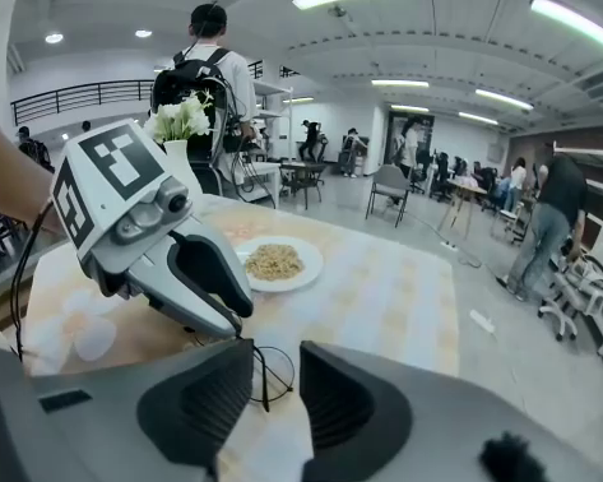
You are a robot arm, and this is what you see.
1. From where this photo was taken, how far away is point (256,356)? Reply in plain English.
0.6 feet from the camera.
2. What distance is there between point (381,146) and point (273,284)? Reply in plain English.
Straight line: 20.5 feet.
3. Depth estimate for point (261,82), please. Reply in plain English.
I'd estimate 7.3 feet.
